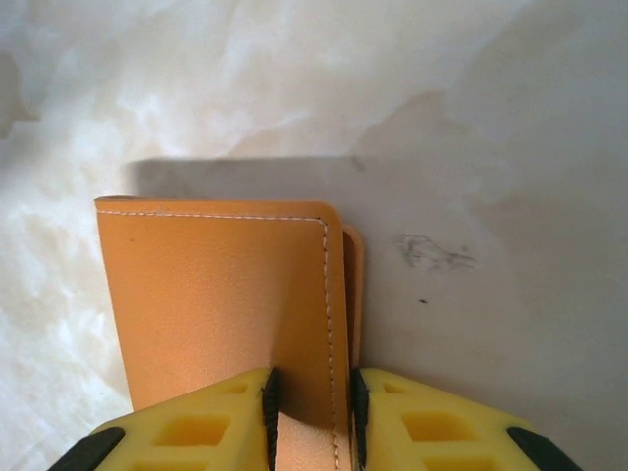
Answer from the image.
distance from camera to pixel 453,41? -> 68 millimetres.
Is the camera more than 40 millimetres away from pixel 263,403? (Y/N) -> Y.
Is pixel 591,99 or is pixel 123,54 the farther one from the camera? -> Pixel 123,54.
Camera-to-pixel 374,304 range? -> 89 millimetres.
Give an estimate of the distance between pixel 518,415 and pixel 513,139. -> 56 millimetres.
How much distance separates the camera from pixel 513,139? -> 67 millimetres.
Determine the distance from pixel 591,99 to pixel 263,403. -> 77 millimetres.
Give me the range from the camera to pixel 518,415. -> 79 millimetres.
